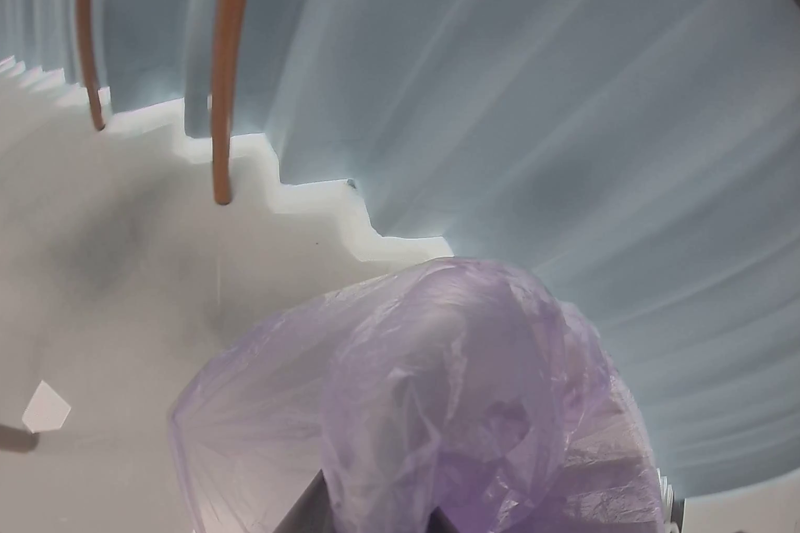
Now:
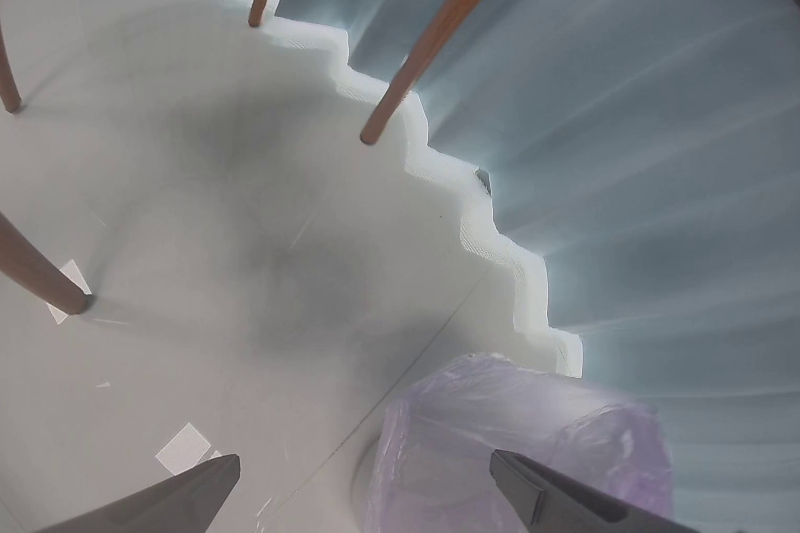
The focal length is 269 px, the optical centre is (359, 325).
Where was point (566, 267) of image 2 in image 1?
[464, 239]
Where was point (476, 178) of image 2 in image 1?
[348, 189]
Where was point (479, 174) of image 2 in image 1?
[350, 183]
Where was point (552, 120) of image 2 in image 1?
[382, 107]
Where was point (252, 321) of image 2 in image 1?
[165, 413]
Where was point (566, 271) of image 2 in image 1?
[466, 243]
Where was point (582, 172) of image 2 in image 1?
[431, 144]
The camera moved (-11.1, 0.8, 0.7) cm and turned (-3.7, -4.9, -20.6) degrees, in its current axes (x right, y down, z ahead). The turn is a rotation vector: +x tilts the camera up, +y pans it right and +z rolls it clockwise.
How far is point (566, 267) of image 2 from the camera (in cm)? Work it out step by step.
Match in image 1: (464, 239)
Lens distortion: too large to triangulate
Depth ≈ 41.4 cm
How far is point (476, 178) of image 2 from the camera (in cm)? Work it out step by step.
Match in image 1: (348, 189)
Lens distortion: too large to triangulate
Depth ≈ 49.1 cm
